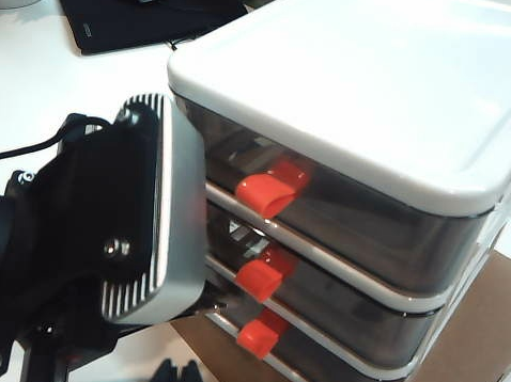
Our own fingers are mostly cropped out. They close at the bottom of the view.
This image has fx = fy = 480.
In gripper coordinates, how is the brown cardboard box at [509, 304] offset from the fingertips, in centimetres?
right by 17.6 centimetres, then down by 13.0 centimetres, then forward by 15.6 centimetres

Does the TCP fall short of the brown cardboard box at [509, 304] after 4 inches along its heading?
yes

